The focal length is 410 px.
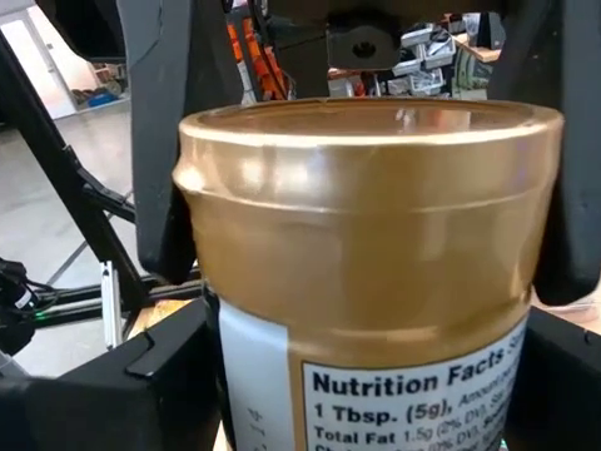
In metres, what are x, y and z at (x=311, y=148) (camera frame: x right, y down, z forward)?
(0.001, -0.009, 0.046)

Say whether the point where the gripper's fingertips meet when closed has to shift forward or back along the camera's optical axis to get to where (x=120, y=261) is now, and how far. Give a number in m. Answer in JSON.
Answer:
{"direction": "forward", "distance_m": 0.543}

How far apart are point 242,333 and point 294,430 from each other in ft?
0.056

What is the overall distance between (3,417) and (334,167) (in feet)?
0.130

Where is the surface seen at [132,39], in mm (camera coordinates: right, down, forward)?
(-33, -36, 80)

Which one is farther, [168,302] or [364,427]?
[168,302]

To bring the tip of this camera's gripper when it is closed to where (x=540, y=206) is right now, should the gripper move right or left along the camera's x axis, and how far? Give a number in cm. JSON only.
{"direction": "right", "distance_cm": 2.0}

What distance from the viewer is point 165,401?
2.43 inches

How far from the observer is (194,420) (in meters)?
0.073

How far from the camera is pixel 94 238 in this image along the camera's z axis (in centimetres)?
62.7

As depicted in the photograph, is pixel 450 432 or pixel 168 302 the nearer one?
pixel 450 432

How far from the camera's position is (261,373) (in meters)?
0.062

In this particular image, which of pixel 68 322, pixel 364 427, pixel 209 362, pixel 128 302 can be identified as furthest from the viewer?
pixel 68 322

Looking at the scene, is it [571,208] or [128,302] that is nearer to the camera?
[571,208]

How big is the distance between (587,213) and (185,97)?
0.072 m

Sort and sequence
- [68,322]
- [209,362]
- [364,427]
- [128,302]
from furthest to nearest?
[68,322] > [128,302] > [209,362] > [364,427]

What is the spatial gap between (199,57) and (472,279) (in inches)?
2.64

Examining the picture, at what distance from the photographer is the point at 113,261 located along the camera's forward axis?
0.649 m

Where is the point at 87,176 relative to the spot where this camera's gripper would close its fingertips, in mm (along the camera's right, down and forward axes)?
(-325, -92, 487)

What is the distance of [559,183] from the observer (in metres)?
0.065

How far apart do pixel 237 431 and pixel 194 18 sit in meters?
0.080

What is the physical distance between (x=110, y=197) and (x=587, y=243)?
2.082 feet

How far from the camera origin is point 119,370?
0.198 ft

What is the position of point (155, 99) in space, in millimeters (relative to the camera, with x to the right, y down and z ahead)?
(-27, -24, 76)

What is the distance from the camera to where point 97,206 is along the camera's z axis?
60.3cm

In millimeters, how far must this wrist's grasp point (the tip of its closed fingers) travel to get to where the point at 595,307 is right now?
505

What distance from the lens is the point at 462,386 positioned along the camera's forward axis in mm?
57
